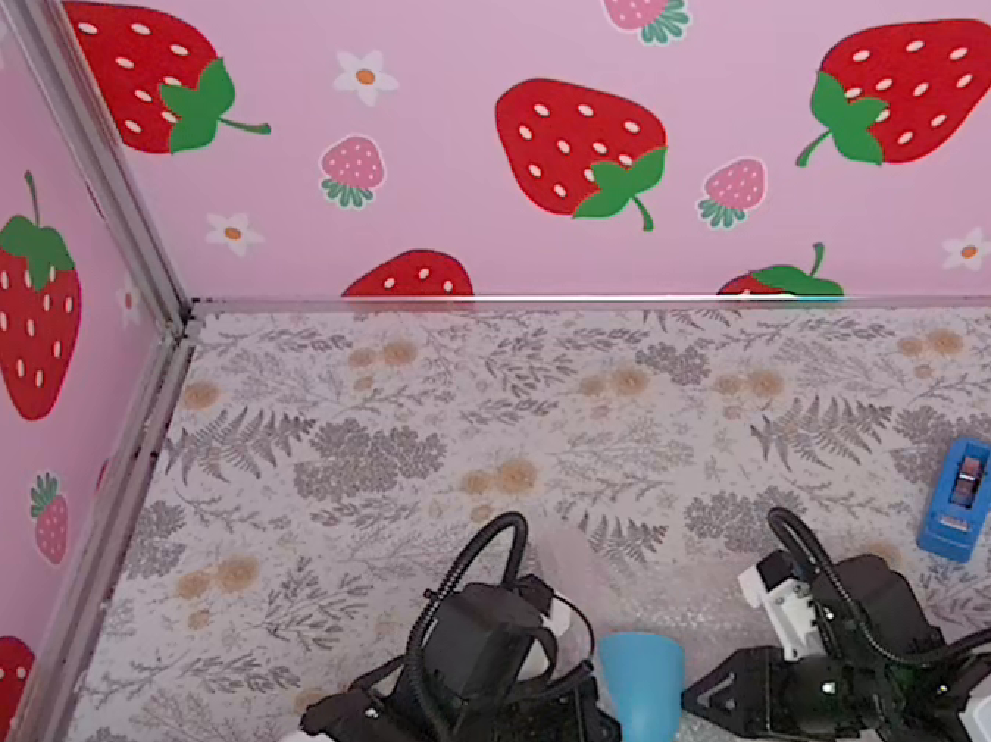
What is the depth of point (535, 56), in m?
1.047
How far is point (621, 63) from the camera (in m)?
1.043
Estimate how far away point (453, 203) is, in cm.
118.1
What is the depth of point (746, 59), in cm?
104.3
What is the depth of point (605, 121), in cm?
109.7
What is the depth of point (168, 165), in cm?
111.6
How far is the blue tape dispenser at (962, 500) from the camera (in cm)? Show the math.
Physical span ~ 12.0 cm
Edge pixels: (947, 560), (976, 441)
Apparent span = sqrt((976 - 947)**2 + (560 - 441)**2) = 122 px
Focal length ~ 1070 px
Depth = focal length * physical span / apparent span = 1070 * 12.0 / 122 = 105.2 cm
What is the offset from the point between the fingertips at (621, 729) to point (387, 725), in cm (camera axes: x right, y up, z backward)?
-13.8, 6.2, 19.8
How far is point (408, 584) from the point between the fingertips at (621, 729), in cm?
27.7
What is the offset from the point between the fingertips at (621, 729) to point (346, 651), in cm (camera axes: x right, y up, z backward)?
-25.0, 3.1, -13.2
